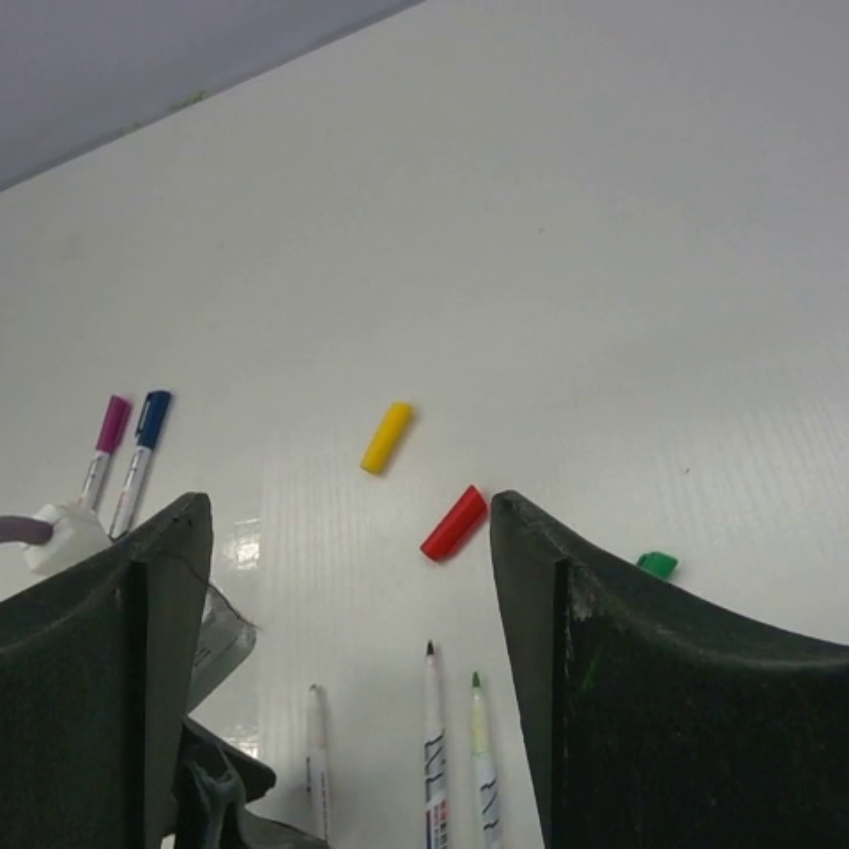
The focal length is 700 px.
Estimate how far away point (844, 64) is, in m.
0.360
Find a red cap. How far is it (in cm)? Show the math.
Pixel: (471, 508)
Edges: (430, 558), (482, 496)
Size in the image = sqrt((482 - 430)^2 + (558 - 496)^2) = 81 px
True size: about 4.0 cm
Distance = focal length * true size / size in the image = 700 * 4.0 / 81 = 34.6 cm
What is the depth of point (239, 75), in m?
0.612
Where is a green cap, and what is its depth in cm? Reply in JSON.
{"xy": [655, 558], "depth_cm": 29.8}
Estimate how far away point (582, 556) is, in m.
0.104
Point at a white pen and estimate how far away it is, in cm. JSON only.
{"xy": [478, 715], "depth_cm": 30.6}
